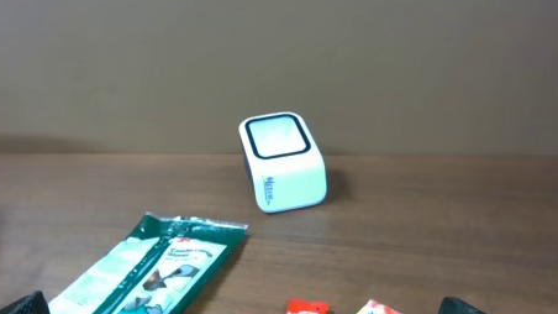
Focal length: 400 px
<question>Is the spot at pixel column 391, row 194 more in the foreground than the long green glove package at column 141, row 288? Write 1 for yes and 0 for no.</question>
<answer>0</answer>
<question>Please tell me the depth of the spot at pixel column 241, row 66 as seen from the camera. I need it in centimetres. Round it.</question>
<answer>About 61 centimetres</answer>
<question>Is the spot at pixel column 14, row 105 further back in the scene than the spot at pixel column 368, row 265? Write 1 for yes and 0 for no.</question>
<answer>1</answer>
<question>distance camera the spot at pixel column 190, row 293
I need it in centimetres. Round it.</question>
<answer>About 35 centimetres</answer>
<question>If I'm looking through this camera, how far away is the spot at pixel column 274, row 82? I need it in centimetres. Round it.</question>
<answer>About 61 centimetres</answer>
<question>Estimate the distance from the camera to the spot at pixel column 3, row 226. I need it in centimetres. Round it.</question>
<answer>About 50 centimetres</answer>
